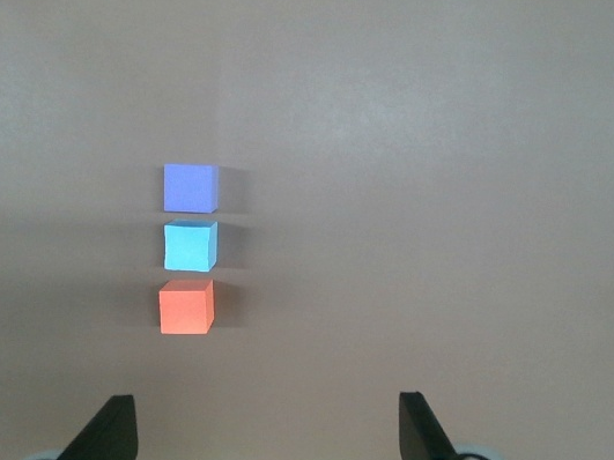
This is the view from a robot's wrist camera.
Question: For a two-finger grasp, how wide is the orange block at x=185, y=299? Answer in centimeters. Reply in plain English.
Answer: From the image, the width of the orange block at x=185, y=299 is estimated at 7.1 centimeters.

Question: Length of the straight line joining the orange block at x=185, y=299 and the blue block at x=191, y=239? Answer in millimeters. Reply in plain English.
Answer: Straight-line distance, the orange block at x=185, y=299 to the blue block at x=191, y=239: 84 millimeters.

